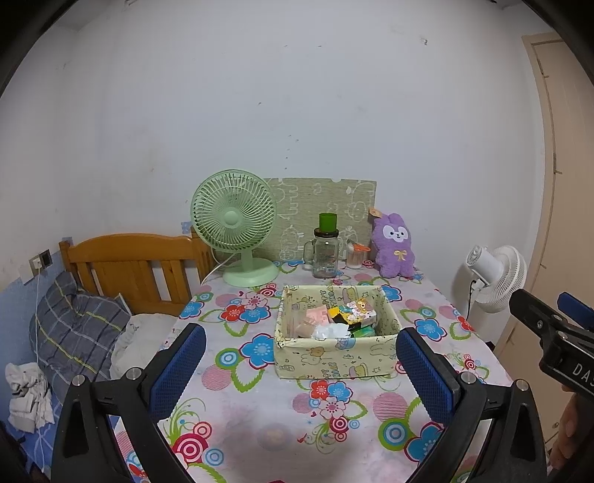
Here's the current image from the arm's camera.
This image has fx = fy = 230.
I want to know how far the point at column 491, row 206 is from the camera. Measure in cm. approx. 74.5cm
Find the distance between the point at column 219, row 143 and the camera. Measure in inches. approx. 26.8in
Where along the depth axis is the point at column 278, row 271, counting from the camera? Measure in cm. approx. 72.0cm
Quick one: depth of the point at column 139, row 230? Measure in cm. approx. 75.9cm
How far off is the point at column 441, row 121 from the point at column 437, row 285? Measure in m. approx. 0.685m
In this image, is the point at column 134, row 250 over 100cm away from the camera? no
